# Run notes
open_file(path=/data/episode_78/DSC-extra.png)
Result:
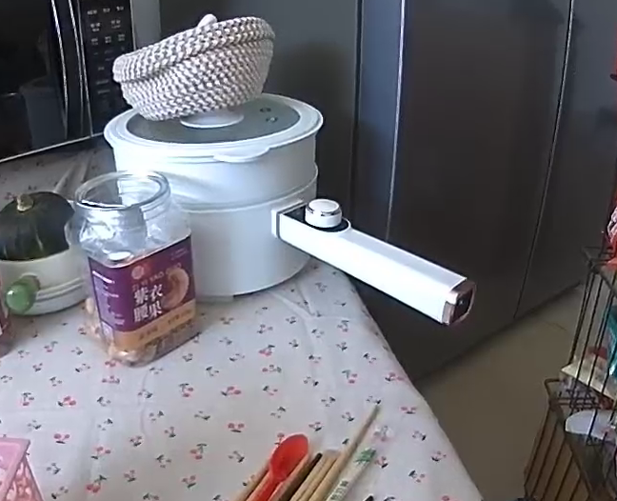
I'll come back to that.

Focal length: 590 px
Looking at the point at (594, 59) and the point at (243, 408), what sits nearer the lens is the point at (243, 408).
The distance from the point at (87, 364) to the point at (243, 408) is 0.165 m.
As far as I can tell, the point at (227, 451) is 0.442 m from the camera.
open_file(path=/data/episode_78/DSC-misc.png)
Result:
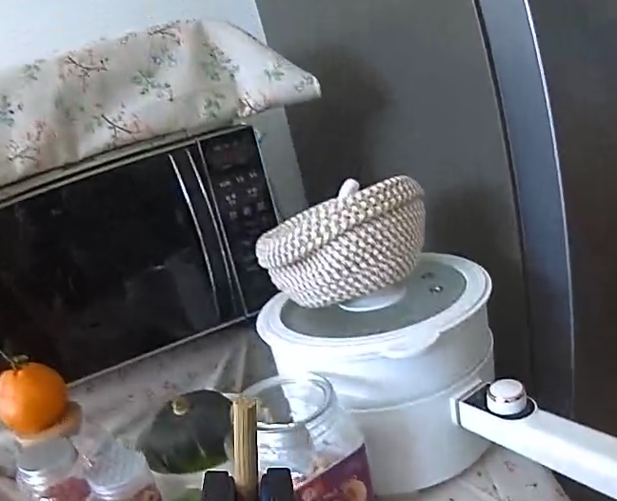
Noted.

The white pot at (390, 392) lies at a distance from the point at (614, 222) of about 0.335 m.
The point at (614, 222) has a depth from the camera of 0.597 m.
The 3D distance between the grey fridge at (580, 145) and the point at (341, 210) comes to 0.269 m.
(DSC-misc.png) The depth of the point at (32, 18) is 0.874 m.
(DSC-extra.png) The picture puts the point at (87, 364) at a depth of 0.526 m.
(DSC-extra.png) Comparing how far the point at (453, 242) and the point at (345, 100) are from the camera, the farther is the point at (453, 242).
